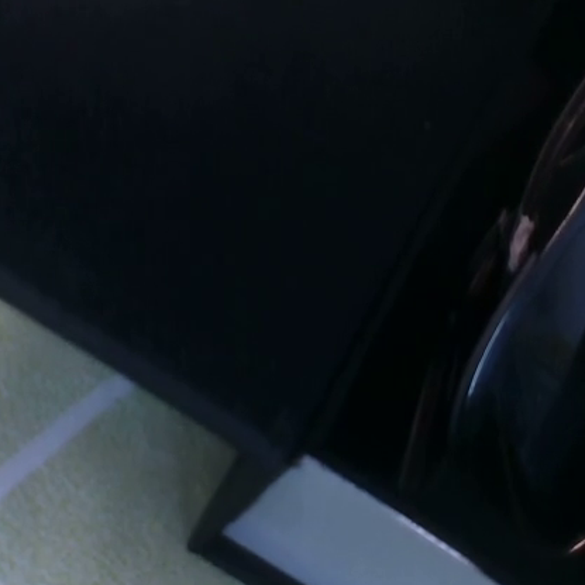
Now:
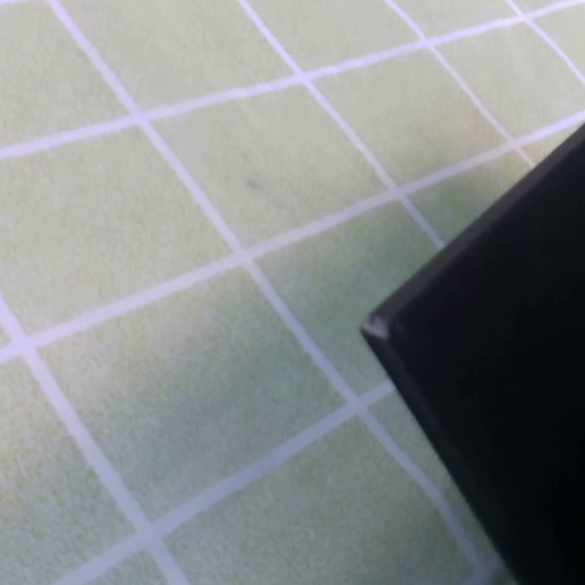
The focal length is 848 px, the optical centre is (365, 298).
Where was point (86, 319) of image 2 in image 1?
out of view
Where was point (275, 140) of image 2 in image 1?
out of view
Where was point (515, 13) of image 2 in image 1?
out of view
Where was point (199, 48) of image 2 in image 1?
out of view
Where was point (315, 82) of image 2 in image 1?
out of view
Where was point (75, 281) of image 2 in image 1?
out of view
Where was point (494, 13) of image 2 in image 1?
out of view
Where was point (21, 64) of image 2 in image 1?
out of view
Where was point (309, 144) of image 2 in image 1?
out of view
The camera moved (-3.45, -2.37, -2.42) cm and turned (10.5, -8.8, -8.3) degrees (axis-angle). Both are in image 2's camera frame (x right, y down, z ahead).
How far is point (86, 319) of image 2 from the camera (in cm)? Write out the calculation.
Same point in image 1: out of view, so can't triangulate
Estimated depth ≈ 15.7 cm
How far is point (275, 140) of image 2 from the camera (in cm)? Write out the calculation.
Same point in image 1: out of view, so can't triangulate
Estimated depth ≈ 20.1 cm
